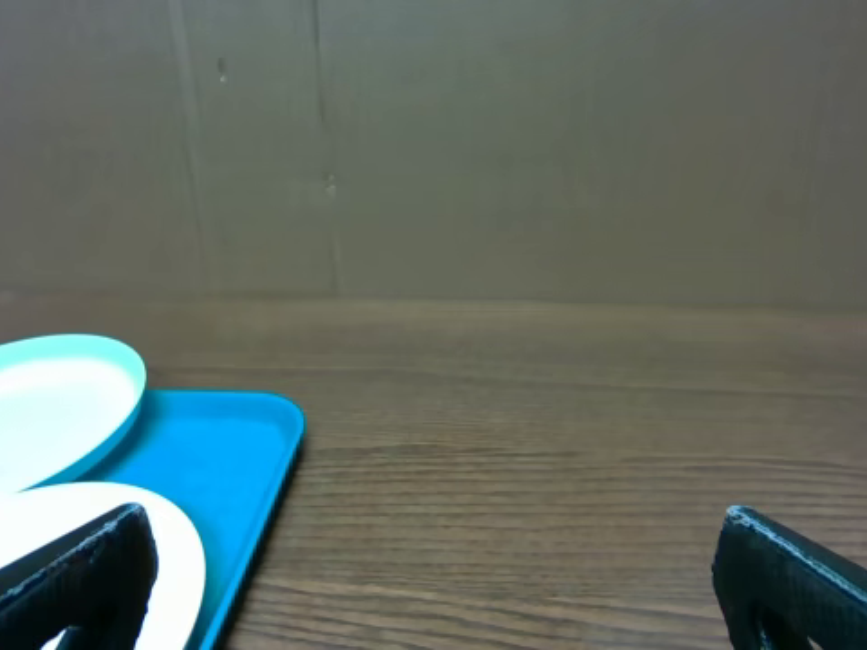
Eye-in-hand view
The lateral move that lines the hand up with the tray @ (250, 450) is 12.7 centimeters to the left.
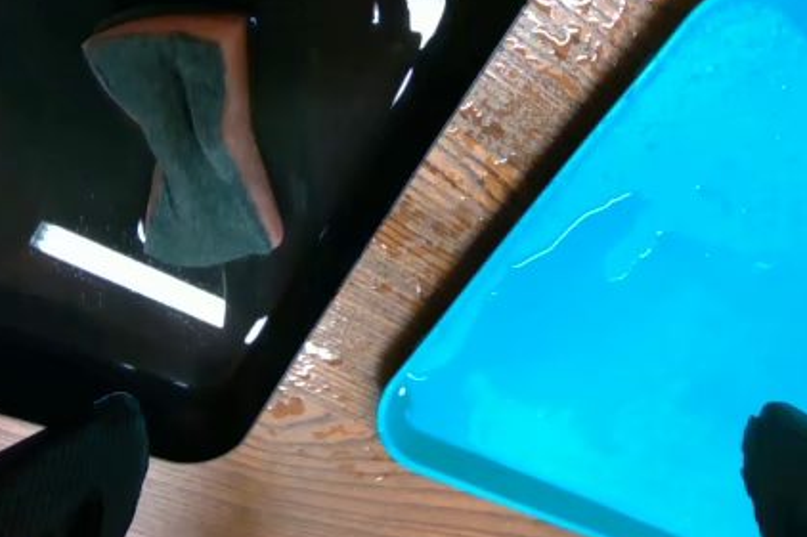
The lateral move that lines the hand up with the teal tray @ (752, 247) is 16.0 centimeters to the right.
